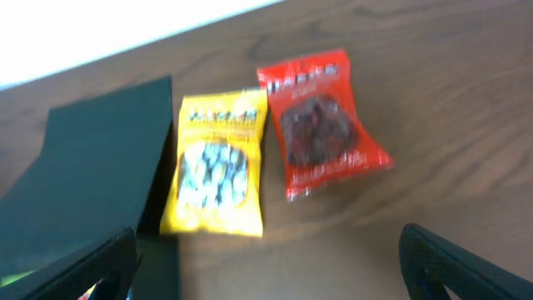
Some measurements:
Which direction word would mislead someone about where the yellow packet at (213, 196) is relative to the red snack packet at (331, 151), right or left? right
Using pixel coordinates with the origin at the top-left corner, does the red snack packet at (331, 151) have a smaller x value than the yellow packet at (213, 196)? no
